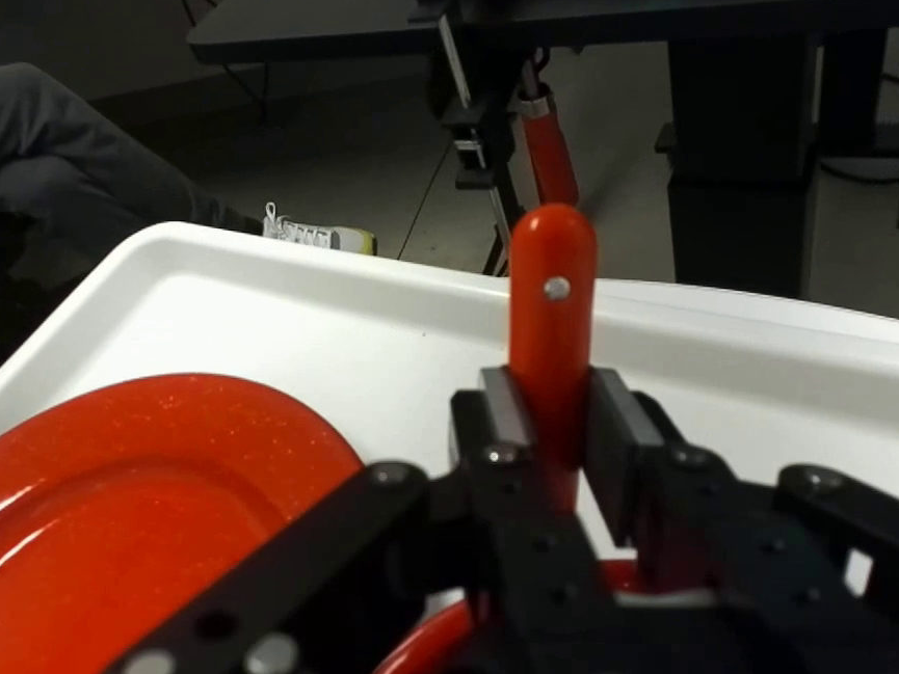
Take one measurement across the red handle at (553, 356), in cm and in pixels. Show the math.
Actual size ≈ 1.6 cm
Edge pixels: (509, 356), (588, 357)
Size in the image = √((588 - 509)² + (357 - 356)²) = 79 px
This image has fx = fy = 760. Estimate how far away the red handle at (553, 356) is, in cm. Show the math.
Distance from the camera = focal length · actual size / size in the image = 760 · 1.6 / 79 = 15.4 cm
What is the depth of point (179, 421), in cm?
31.8
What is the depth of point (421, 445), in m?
0.300
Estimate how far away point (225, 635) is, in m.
0.087
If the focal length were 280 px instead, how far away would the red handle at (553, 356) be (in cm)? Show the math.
Distance from the camera = focal length · actual size / size in the image = 280 · 1.6 / 79 = 5.7 cm
